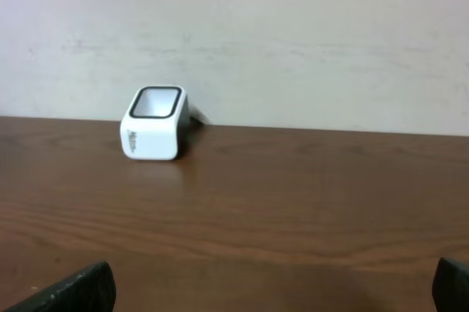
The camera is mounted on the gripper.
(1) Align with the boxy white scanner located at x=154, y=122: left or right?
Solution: Left!
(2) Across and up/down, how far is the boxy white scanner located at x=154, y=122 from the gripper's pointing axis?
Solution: To center the boxy white scanner located at x=154, y=122 on the tool axis, the gripper moves 17.4 cm left and 5.3 cm down.
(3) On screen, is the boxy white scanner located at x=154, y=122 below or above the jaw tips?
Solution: In the photo, the boxy white scanner located at x=154, y=122 is above the jaw tips.
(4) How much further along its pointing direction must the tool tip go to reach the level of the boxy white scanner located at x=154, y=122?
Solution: The boxy white scanner located at x=154, y=122 is 38.6 cm ahead.
